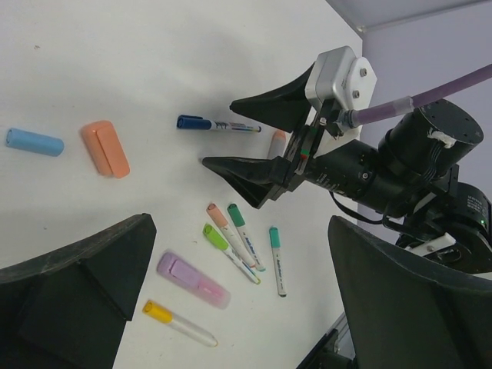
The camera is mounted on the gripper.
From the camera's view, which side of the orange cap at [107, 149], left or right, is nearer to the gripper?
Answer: right
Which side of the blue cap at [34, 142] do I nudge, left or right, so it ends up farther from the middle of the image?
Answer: right
